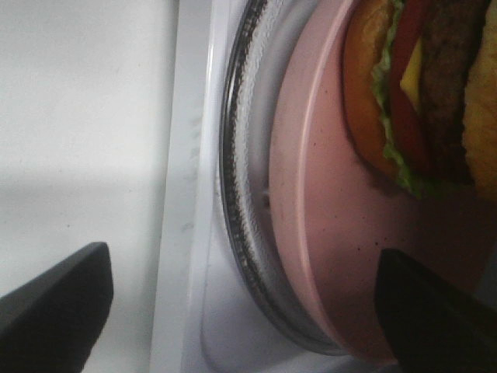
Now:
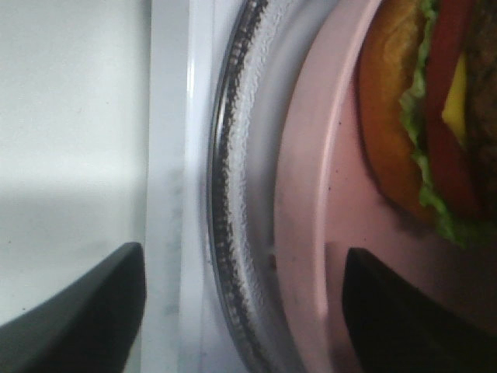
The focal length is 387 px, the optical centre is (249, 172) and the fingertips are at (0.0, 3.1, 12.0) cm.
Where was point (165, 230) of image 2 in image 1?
[184, 166]
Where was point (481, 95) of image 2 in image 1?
[430, 69]
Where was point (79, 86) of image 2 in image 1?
[117, 49]
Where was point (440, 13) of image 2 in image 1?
[406, 5]
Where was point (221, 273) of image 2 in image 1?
[227, 199]
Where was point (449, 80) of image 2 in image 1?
[408, 56]
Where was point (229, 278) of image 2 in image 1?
[232, 204]
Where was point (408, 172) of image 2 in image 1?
[376, 132]
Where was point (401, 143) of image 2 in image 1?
[372, 107]
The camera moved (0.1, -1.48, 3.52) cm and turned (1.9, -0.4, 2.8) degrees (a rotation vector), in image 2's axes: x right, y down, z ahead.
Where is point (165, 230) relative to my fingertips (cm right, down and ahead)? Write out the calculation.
Match in image 1: (184, 166)
Lens distortion: small
Without the rotation = (184, 166) rotated by (-1.9, 0.4, -2.8) degrees = (187, 182)
Parallax in y = 182 − 230 = -48 px
Pixels from centre = 182 − 172 = 10 px
Depth = (focal length × move down − pixels from centre × move ahead) / parallax = (387 × (-1.48) − 10 × 3.52) / (-48) = (-572.76 − 35.2) / (-48) = -607.96 / (-48) = 12.7 cm
Right of the camera = (x − centre x) × depth / focal length = (165 − 249) × 12.7 / 387 = -2.8 cm
Down from the camera = (y − centre y) × depth / focal length = (230 − 172) × 12.7 / 387 = 1.9 cm
From the fingertips = (right, down, depth) − fingertips = (-2.8, 1.9, 12.7) − (0.0, 3.1, 12.0) = (-2.8, -1.2, 0.7) cm
If I closed now, would that point be between the fingertips? maybe
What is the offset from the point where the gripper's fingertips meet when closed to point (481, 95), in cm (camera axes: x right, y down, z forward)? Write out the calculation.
Match in image 1: (430, 69)
Lens distortion: small
Without the rotation = (430, 69) rotated by (-1.9, 0.4, -2.8) degrees = (427, 74)
Parallax in x = 427 − 481 = -54 px
Pixels from centre = 427 − 249 = 178 px
Depth = (focal length × move right − pixels from centre × move ahead) / parallax = (387 × 0.1 − 178 × 3.52) / (-54) = (38.7 − 626.56) / (-54) = -587.86 / (-54) = 10.9 cm
Right of the camera ≈ 6.4 cm
Down from the camera ≈ -2.1 cm
From the fingertips = (right, down, depth) − fingertips = (6.4, -2.1, 10.9) − (0.0, 3.1, 12.0) = (6.4, -5.2, -1.1) cm
If I closed now, would that point be between the fingertips? no
